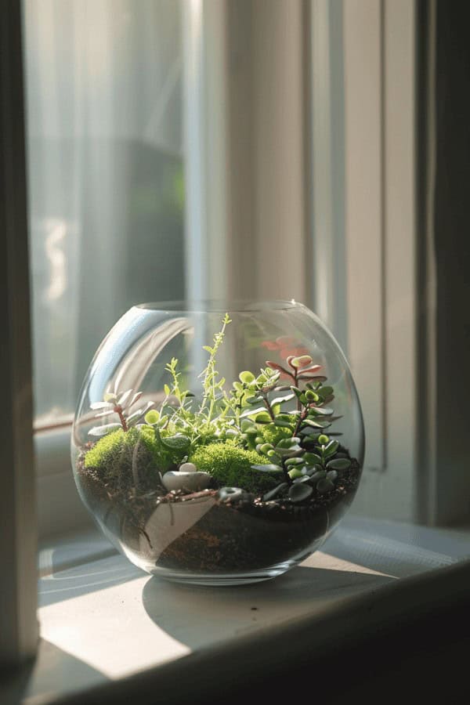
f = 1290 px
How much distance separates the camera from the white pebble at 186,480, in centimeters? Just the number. 84.5
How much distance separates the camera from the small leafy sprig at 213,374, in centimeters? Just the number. 91.0
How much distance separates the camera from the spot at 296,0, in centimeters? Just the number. 110.8
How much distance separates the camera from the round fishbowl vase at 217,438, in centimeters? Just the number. 89.1
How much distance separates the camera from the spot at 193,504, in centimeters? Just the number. 83.6
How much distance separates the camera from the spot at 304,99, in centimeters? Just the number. 112.7
